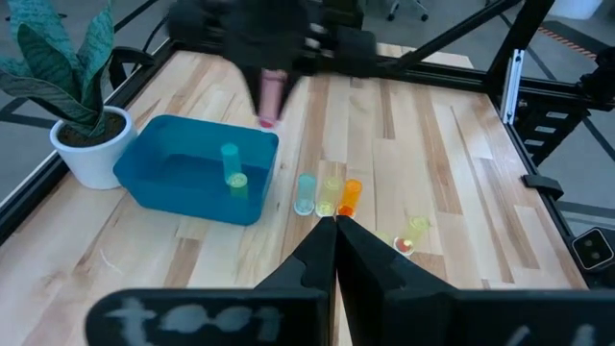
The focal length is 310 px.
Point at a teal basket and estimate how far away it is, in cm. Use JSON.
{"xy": [169, 168], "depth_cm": 46.0}
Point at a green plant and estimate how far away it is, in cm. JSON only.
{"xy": [59, 77], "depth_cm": 33.7}
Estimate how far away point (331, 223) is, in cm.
9.8
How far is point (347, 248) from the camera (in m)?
0.08
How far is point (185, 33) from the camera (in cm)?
26.5
